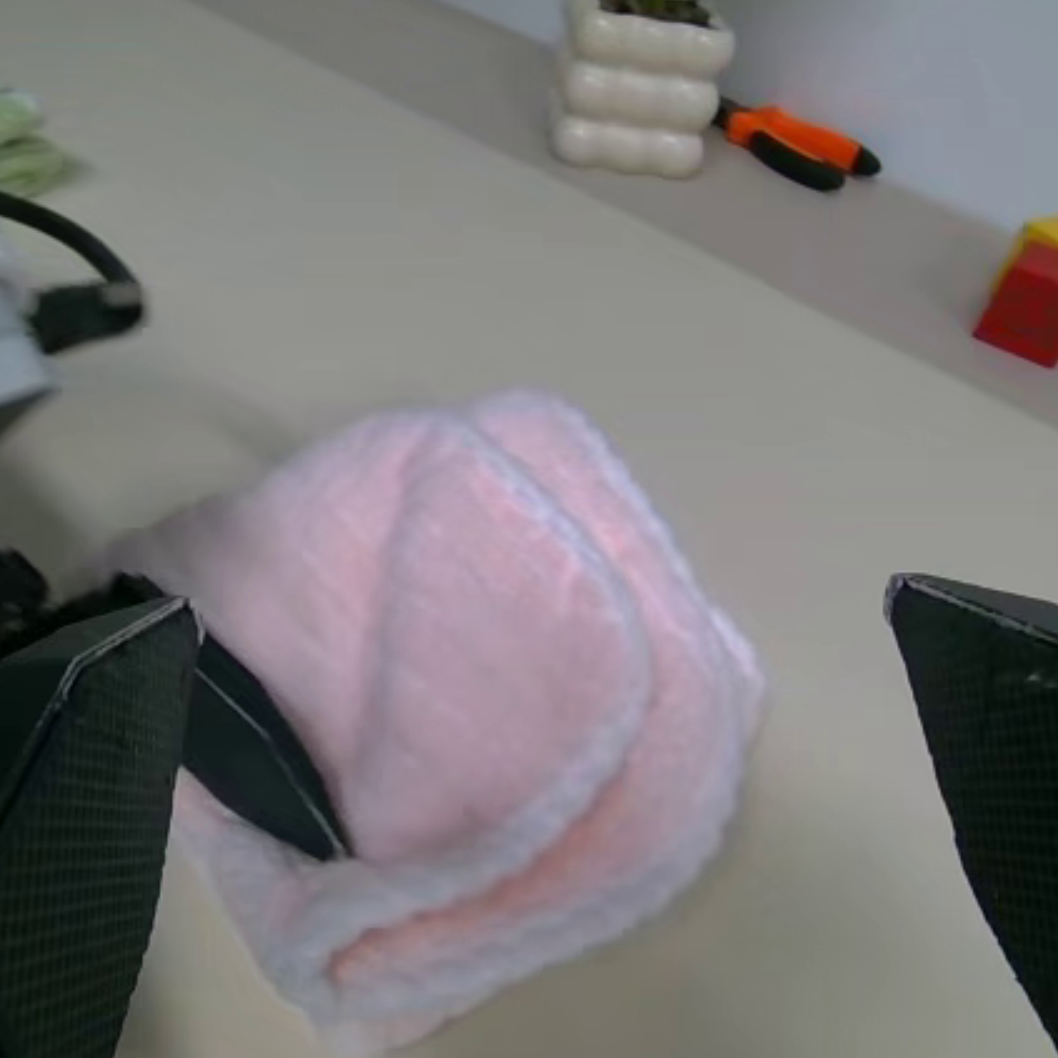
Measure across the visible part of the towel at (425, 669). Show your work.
Actual span: about 12.3 cm
Edges: (312, 447), (572, 955)
Apparent span = sqrt((572 - 312)^2 + (955 - 447)^2) = 571 px
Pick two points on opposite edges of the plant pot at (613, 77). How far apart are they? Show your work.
Actual span: about 8.6 cm
Edges: (559, 67), (716, 98)
Apparent span = sqrt((716 - 559)^2 + (98 - 67)^2) = 160 px
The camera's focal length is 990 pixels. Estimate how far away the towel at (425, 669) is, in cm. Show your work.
Depth = focal length * actual span / apparent span = 990 * 12.3 / 571 = 21.3 cm
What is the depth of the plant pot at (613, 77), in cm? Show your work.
Depth = focal length * actual span / apparent span = 990 * 8.6 / 160 = 53.2 cm
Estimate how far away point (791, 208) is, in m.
0.553
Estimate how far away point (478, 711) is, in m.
0.196
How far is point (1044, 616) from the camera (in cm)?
8.1
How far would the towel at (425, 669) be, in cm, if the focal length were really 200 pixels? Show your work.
Depth = focal length * actual span / apparent span = 200 * 12.3 / 571 = 4.3 cm
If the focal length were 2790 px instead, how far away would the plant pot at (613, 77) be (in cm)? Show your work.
Depth = focal length * actual span / apparent span = 2790 * 8.6 / 160 = 150.0 cm
